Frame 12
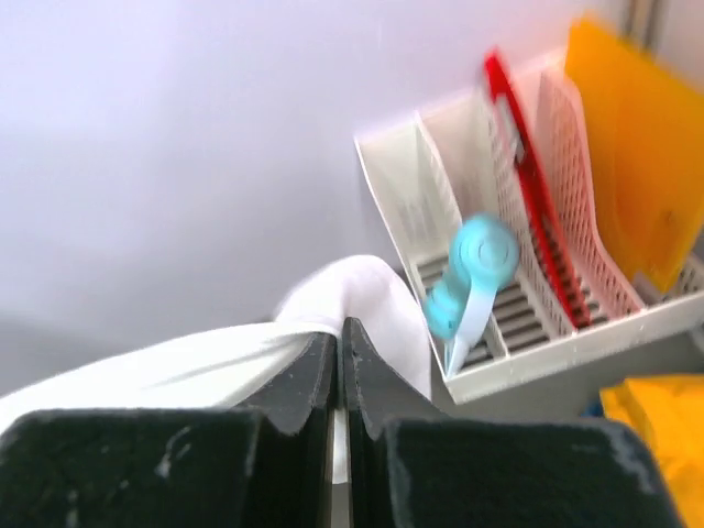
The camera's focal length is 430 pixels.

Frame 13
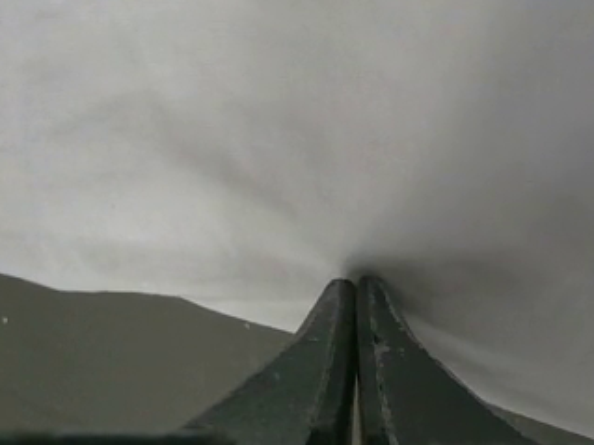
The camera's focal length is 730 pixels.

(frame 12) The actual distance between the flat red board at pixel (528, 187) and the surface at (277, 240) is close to 14.8 in.
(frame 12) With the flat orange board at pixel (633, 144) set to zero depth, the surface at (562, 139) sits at 3.2 in.
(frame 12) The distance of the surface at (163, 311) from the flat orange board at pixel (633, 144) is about 27.4 in.
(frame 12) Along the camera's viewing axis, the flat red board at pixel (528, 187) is 15.1 in out.
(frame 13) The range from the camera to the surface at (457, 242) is 5.3 in.
